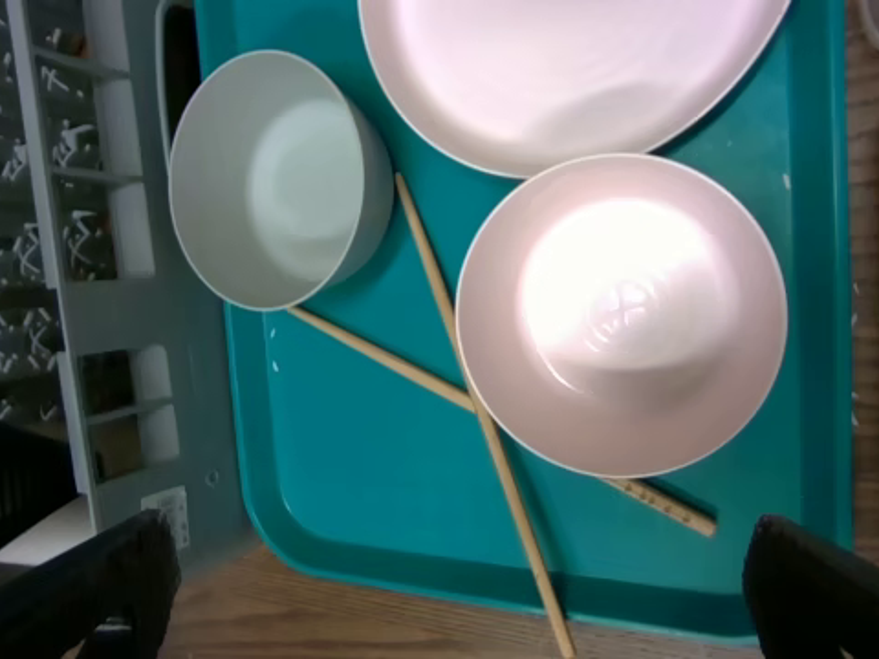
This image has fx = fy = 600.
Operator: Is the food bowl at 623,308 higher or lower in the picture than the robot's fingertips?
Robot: higher
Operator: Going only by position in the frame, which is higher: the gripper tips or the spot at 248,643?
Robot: the gripper tips
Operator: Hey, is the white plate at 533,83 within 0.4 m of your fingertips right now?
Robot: yes
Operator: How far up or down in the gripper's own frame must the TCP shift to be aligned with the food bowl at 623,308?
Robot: down by 2.9 cm
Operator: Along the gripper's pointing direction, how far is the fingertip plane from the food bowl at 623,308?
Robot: 16.7 cm
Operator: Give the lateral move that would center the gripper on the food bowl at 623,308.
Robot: right by 7.1 cm
